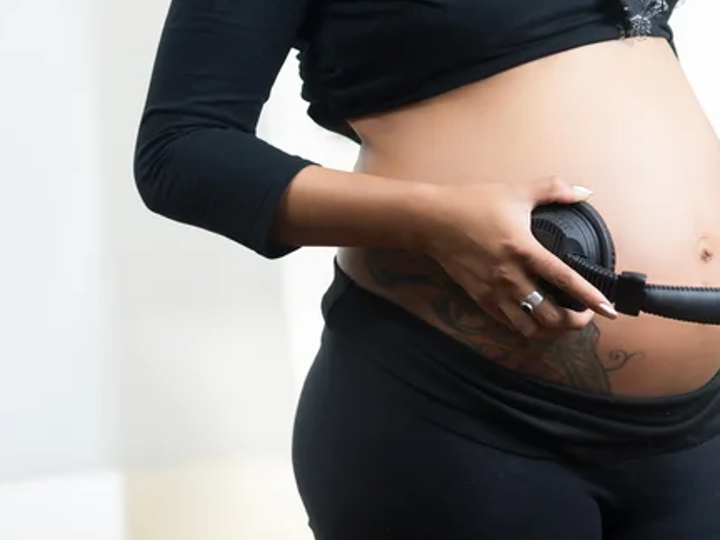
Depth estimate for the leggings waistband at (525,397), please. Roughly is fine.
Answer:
I'd estimate 1.3 m.
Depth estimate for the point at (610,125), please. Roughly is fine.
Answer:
I'd estimate 1.4 m.
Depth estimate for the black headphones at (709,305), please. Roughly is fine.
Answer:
I'd estimate 1.2 m.
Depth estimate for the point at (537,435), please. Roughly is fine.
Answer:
I'd estimate 1.3 m.
